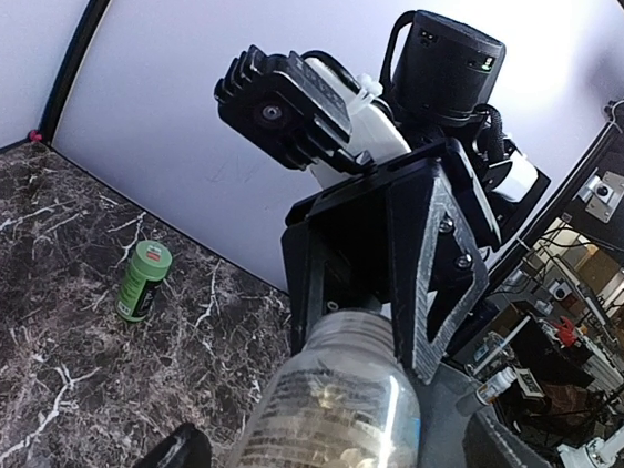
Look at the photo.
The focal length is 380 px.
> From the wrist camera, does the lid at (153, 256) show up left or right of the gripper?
left
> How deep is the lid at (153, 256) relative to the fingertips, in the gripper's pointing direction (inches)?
12.7
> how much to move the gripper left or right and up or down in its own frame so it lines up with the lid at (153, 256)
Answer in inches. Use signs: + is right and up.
(-8.6, -4.1)
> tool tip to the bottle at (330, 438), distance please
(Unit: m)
0.010
